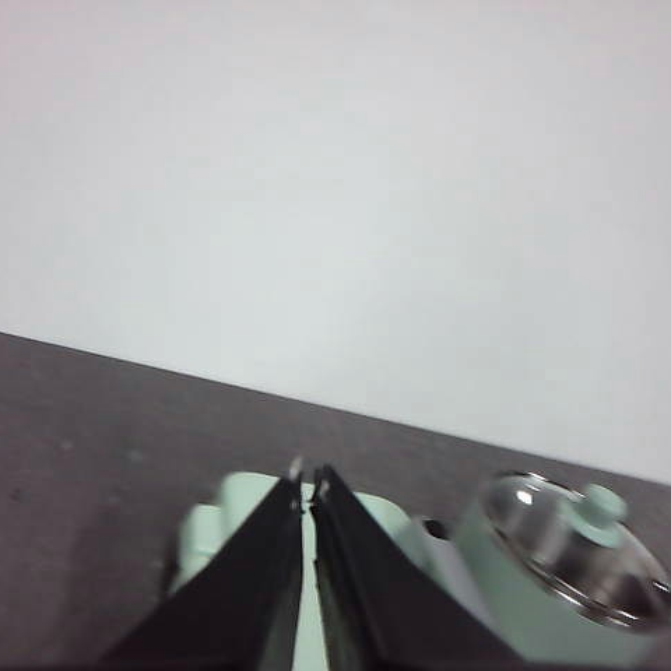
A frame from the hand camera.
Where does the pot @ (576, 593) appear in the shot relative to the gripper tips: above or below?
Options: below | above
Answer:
below
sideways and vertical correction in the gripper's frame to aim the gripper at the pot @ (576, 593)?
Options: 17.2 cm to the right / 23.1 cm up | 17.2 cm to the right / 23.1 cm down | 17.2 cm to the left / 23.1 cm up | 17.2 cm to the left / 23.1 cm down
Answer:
17.2 cm to the right / 23.1 cm down
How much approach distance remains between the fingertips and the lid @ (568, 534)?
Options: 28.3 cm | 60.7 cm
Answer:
28.3 cm
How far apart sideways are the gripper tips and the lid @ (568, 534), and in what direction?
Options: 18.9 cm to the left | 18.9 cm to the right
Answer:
18.9 cm to the right
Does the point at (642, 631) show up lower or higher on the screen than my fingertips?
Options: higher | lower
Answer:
lower
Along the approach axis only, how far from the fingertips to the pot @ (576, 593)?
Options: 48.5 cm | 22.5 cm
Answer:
22.5 cm
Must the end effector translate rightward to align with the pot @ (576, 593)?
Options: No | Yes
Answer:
Yes
